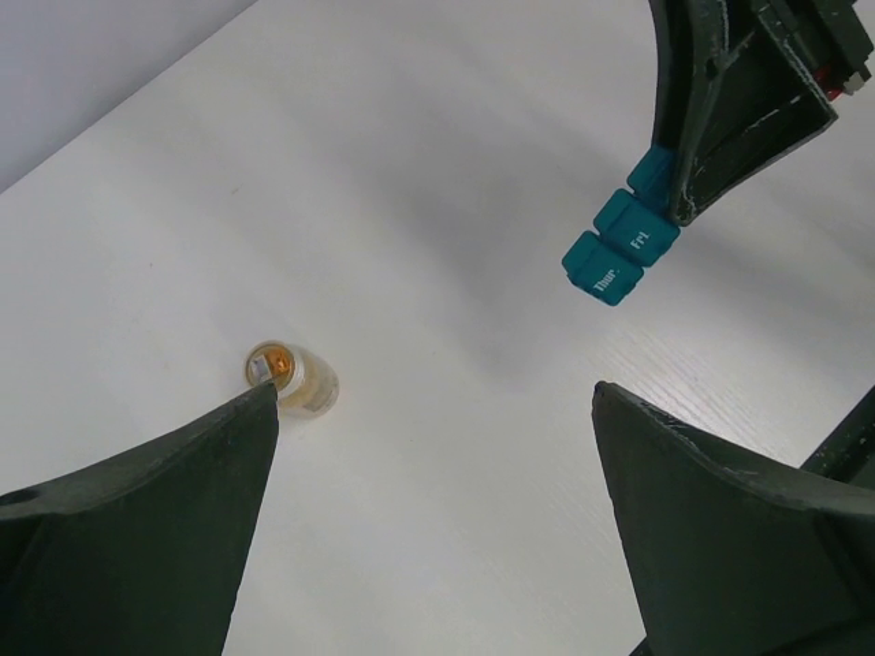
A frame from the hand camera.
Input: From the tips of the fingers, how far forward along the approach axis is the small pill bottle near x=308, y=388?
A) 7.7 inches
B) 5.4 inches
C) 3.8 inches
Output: B)
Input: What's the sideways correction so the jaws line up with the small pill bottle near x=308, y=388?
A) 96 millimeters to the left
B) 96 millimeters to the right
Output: A)
